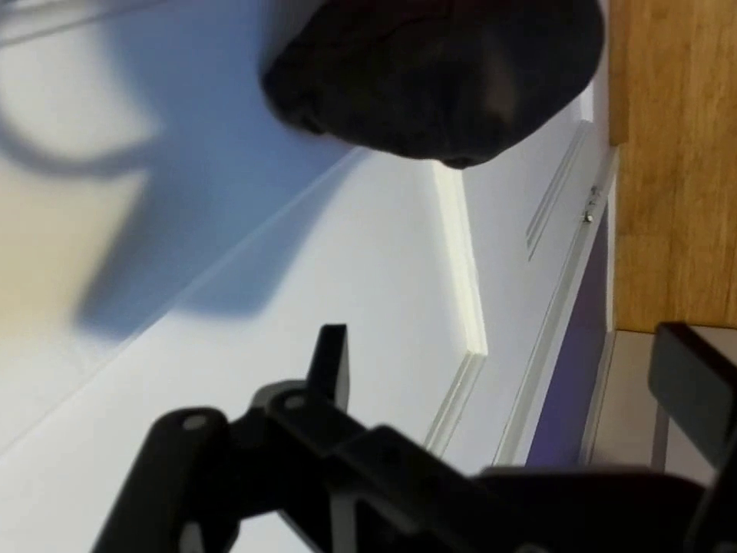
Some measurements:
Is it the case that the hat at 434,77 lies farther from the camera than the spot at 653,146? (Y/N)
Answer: N
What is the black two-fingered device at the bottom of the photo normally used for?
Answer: It is used to grip and pick up objects.
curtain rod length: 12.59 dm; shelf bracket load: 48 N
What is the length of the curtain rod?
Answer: 12.59 dm
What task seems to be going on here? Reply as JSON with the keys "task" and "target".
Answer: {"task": "reaching towards or handling an item near a white panelled surface", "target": "dark cap-like item"}
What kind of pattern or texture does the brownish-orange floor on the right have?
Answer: Wood grain
